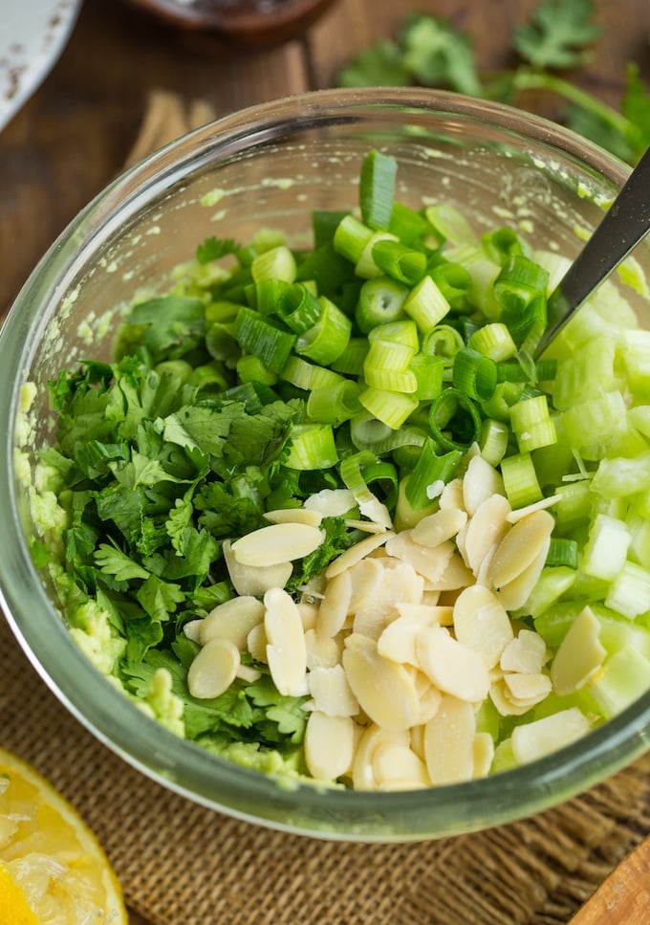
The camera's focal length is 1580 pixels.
Input: Determine whether the cilantro leaf @ (163, 328) is wider than 30 mm.
(A) No (B) Yes
Output: A
Input: How long is it, the chopped green onion @ (377, 188) in mm?
Output: 16 mm.
Input: What length does the sliced almond @ (285, 643) have in mm?
Output: 20 mm.
Input: Give the depth of the sliced almond @ (285, 643) relative to the camera.
(A) 101 mm (B) 297 mm (C) 173 mm
Output: B
